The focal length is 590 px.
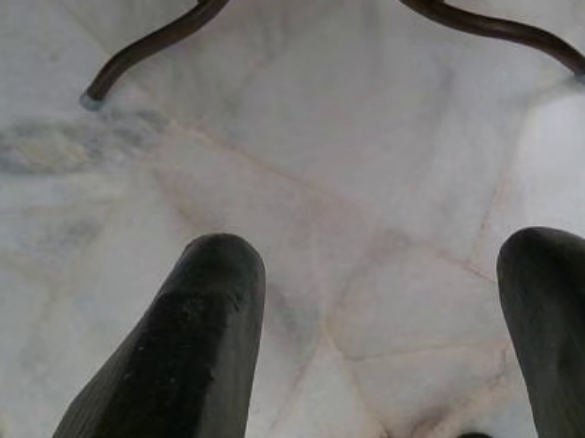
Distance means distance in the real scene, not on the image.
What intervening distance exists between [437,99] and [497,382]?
343 mm

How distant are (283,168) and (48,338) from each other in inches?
13.56

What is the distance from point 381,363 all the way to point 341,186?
0.698 feet

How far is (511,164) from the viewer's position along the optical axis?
687 millimetres

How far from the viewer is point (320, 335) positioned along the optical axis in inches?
26.44

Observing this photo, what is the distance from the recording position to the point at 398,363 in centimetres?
64.9

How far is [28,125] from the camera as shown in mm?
815

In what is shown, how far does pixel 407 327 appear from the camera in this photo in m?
0.658

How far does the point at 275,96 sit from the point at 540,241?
68.2 centimetres

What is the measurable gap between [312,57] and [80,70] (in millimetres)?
315

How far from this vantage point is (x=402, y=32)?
0.754 meters

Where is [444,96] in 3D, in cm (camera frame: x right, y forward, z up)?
(18.9, 72.2, 15.0)

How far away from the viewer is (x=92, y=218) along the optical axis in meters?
0.757

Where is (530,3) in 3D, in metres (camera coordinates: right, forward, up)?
(0.306, 0.743, 0.277)

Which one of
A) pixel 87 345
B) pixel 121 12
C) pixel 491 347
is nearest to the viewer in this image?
pixel 491 347

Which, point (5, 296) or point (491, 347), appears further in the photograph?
point (5, 296)

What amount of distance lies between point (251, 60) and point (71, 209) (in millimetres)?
294

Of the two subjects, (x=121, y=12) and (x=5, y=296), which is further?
(x=121, y=12)

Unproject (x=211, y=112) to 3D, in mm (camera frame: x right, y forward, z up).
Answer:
(-101, 767, 133)

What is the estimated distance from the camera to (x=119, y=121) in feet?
2.585

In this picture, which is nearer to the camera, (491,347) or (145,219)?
(491,347)

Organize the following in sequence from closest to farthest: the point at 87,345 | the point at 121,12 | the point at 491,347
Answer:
the point at 491,347, the point at 87,345, the point at 121,12

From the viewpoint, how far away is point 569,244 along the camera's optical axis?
3.83 inches
